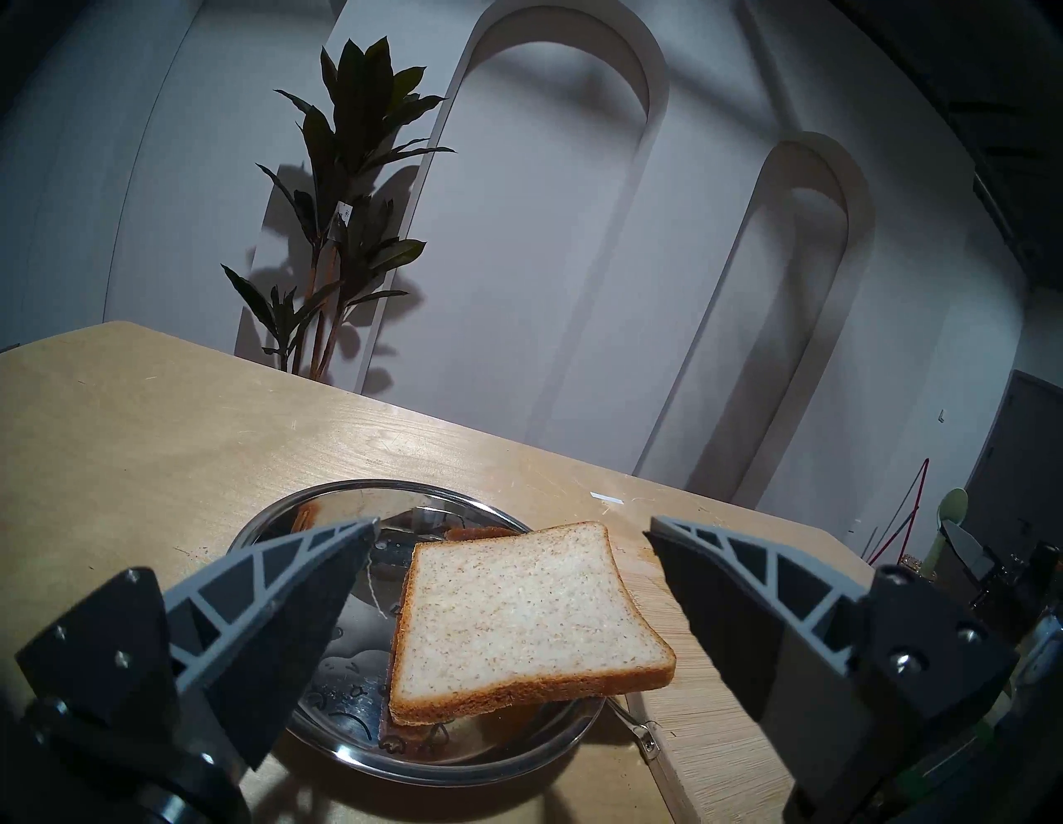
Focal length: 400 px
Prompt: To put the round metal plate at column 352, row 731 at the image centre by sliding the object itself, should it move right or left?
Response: right

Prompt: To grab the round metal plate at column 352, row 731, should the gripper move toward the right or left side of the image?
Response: left

